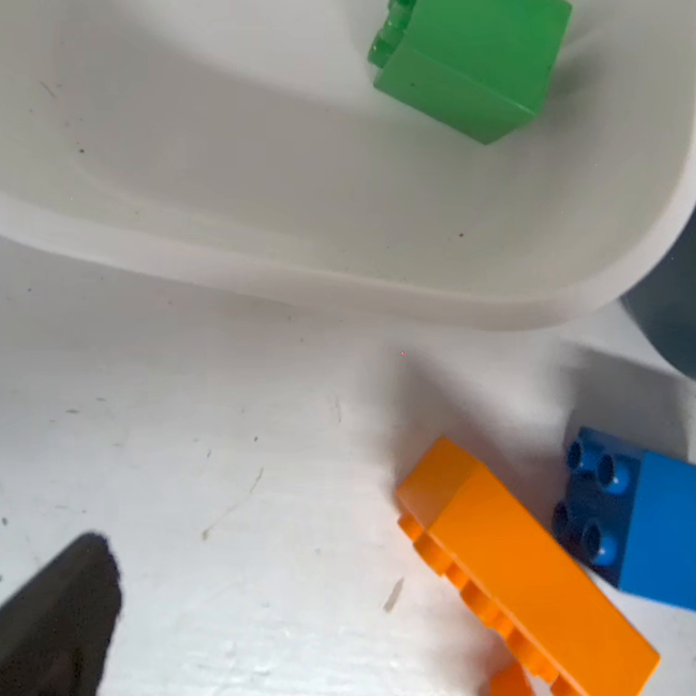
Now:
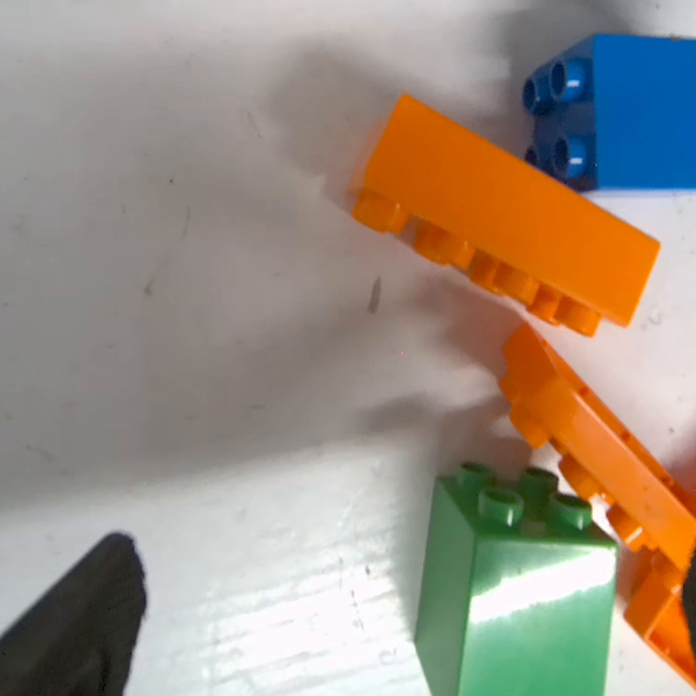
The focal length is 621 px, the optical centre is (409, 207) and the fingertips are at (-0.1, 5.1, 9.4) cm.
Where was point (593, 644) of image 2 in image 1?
out of view
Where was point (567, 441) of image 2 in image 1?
out of view
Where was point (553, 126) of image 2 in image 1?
[591, 503]
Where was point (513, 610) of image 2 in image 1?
out of view
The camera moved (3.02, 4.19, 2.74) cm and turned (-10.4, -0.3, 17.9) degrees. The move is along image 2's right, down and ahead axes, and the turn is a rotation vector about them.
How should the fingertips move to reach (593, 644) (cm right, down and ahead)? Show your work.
Same point in image 1: out of view, so can't triangulate
Depth by eye ≈ 12.6 cm
Right of the camera ≈ 3.7 cm
Down from the camera ≈ 8.3 cm
From the fingertips = (right, down, depth) - fingertips = (3.7, 8.3, 12.6) - (-0.1, 5.1, 9.4) = (3.8, 3.2, 3.2) cm
If I closed now, would that point be between the fingertips? no
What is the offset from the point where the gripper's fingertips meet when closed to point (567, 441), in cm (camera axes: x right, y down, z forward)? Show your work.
Same point in image 1: out of view, so can't triangulate
Depth by eye ≈ 12.9 cm
Right of the camera ≈ 3.3 cm
Down from the camera ≈ 4.6 cm
From the fingertips = (right, down, depth) - fingertips = (3.3, 4.6, 12.9) - (-0.1, 5.1, 9.4) = (3.4, -0.5, 3.5) cm
If I closed now, would that point be between the fingertips? no
